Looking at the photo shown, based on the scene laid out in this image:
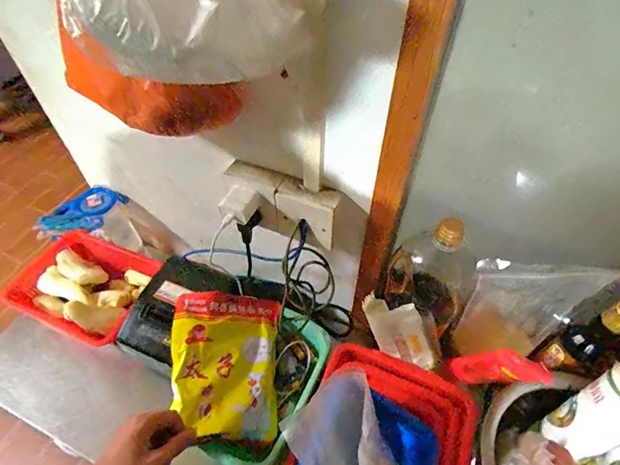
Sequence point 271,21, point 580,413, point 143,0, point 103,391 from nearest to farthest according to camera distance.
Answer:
point 143,0, point 271,21, point 580,413, point 103,391

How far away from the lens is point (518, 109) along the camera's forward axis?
0.816 meters

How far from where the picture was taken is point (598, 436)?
1.643ft

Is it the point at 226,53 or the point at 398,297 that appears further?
the point at 398,297

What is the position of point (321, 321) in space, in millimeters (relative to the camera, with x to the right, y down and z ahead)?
(22, 172, 722)

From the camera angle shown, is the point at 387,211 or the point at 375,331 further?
the point at 375,331

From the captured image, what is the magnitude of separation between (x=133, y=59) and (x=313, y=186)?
263 millimetres

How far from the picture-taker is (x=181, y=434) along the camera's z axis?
17.85 inches

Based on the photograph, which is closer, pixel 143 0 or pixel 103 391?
pixel 143 0

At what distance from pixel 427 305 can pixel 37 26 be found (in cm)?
63.9

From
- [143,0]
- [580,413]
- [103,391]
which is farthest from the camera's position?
[103,391]

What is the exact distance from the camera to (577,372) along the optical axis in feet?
1.856

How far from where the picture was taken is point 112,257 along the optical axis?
0.803 m

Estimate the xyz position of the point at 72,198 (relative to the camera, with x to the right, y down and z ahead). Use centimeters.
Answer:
(-46.6, -6.7, 73.1)

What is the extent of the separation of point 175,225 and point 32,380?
39.5cm

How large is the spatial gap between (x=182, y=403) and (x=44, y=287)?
17.29 inches

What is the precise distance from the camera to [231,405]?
56.2 centimetres

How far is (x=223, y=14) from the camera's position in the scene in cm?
27.3

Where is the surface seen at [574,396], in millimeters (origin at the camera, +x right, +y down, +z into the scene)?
(373, 230, 526)

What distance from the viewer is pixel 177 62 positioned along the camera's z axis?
0.293 m

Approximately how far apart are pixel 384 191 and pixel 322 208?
83 millimetres

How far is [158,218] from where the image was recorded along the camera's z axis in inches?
32.25

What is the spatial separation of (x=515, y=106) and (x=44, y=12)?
849 millimetres
